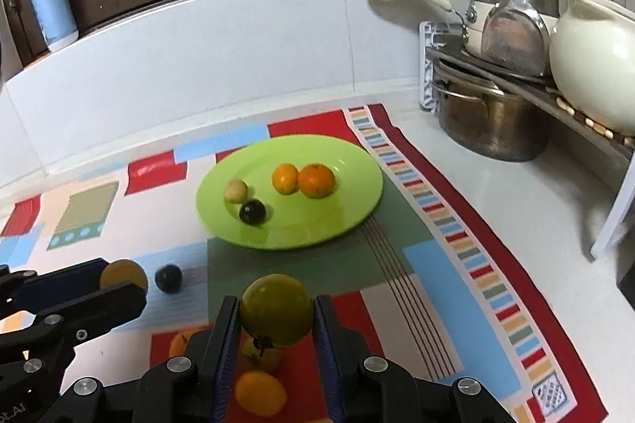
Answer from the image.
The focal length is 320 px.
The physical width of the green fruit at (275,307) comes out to 2.6cm.
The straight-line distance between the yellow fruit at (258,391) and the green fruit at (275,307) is 11.2cm.
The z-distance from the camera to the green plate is 33.5cm.
